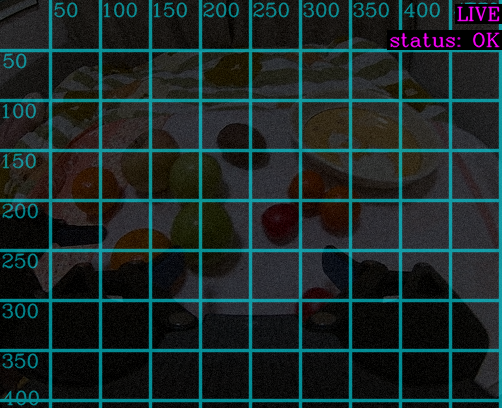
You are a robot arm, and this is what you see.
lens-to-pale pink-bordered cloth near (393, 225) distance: 0.202 metres
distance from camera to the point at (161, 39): 1.075 metres
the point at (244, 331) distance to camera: 0.054 metres
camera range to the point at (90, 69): 1.012 metres
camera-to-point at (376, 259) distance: 0.185 metres
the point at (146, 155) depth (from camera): 0.221 metres
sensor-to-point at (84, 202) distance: 0.224 metres
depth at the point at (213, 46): 1.042 metres
